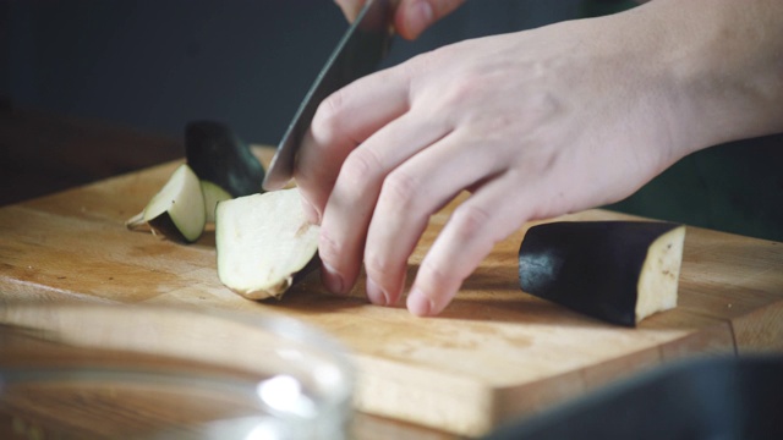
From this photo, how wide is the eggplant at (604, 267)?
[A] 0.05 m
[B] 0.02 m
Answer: A
